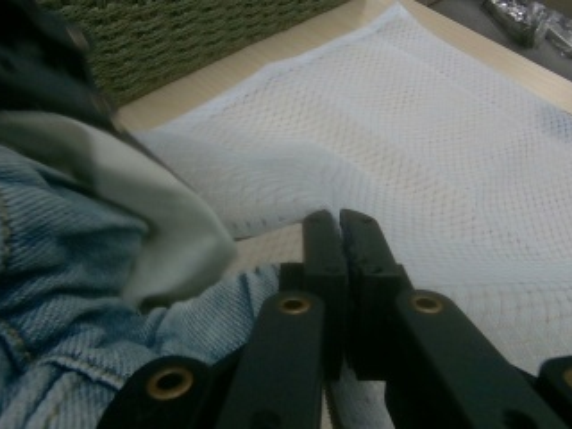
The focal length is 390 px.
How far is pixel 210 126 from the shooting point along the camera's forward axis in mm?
286

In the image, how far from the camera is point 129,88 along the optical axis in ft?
0.948

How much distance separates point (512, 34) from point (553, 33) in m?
0.190

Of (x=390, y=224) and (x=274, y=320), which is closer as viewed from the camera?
(x=274, y=320)

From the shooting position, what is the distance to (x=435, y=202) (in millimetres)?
265

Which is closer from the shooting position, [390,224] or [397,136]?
[390,224]

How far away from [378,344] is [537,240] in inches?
9.15

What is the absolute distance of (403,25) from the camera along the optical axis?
0.392 meters

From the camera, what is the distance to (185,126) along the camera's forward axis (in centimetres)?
28.3

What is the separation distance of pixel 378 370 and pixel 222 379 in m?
0.033

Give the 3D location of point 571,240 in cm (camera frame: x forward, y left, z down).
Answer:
(25.6, -19.5, 1.8)

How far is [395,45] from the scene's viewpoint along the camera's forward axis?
0.374 meters

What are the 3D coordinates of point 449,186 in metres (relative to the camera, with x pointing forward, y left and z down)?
(0.275, -0.118, -0.020)

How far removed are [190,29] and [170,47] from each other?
0.021 metres

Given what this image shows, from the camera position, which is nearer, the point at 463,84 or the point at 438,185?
the point at 438,185

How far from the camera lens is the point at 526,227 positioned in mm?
259

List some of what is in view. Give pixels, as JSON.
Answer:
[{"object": "white mesh bag", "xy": [476, 152]}]

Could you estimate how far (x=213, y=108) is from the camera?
29.7 centimetres
